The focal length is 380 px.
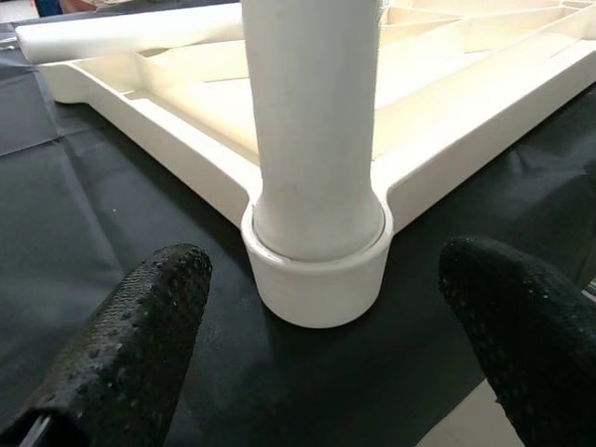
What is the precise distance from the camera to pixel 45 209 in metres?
0.232

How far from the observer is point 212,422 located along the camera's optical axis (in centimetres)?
13.5

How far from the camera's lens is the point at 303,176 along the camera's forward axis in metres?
0.111

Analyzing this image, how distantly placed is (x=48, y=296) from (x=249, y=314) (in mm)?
97

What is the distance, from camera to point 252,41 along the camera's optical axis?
0.096m

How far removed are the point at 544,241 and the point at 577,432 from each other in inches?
7.12

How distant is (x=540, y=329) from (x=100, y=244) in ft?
0.675

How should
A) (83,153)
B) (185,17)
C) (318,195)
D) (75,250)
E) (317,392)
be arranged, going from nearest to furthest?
1. (318,195)
2. (317,392)
3. (75,250)
4. (83,153)
5. (185,17)

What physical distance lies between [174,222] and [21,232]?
87 millimetres

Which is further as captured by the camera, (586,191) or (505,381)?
(586,191)

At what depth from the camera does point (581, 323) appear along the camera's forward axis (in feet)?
0.195

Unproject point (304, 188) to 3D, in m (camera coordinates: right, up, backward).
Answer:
(0.001, 0.010, -0.114)

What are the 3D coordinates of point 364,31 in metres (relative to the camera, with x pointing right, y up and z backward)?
(0.016, 0.047, -0.092)

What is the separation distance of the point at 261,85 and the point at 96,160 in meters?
0.225

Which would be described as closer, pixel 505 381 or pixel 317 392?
pixel 505 381

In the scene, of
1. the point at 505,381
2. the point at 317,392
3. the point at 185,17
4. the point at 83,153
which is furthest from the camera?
the point at 185,17

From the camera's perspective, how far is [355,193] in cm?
11.9

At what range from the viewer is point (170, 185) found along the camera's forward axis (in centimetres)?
24.7

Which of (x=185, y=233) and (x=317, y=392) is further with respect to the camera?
(x=185, y=233)

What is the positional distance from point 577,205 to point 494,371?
0.204m

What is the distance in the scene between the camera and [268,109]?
103 millimetres

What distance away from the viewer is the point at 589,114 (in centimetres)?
28.8

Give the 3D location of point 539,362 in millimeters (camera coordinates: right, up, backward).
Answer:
(41, -24, -64)
